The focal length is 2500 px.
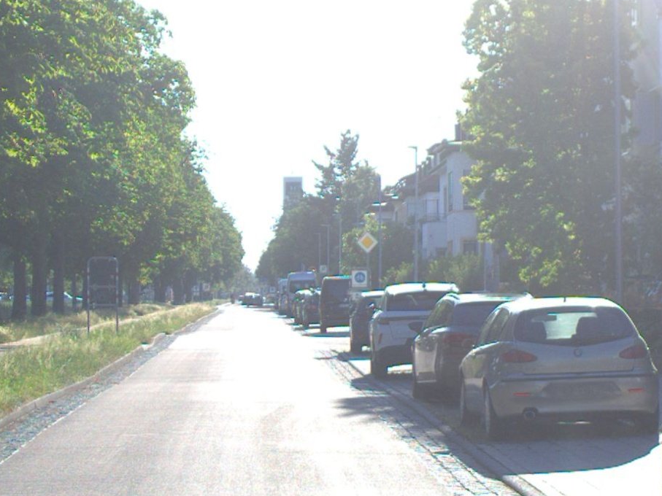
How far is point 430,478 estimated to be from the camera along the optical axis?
791 inches

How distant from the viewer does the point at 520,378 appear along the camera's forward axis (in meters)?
24.7

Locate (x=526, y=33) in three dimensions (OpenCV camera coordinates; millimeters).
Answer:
(4429, -4825, 57008)

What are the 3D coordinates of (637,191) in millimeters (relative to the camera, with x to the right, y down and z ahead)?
(6375, -1166, 52289)

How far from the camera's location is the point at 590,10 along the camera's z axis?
55837mm

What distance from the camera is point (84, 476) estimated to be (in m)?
20.4

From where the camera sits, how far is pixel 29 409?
28735mm

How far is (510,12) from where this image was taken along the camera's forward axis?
5710 cm

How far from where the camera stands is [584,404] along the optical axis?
24.4 meters

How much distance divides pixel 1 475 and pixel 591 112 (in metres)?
37.3

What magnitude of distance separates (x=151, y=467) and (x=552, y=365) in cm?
508

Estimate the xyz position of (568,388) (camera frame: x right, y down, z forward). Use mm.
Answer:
(2317, 1364, 24457)

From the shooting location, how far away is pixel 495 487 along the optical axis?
19.5 meters

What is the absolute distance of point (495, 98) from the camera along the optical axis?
196 feet
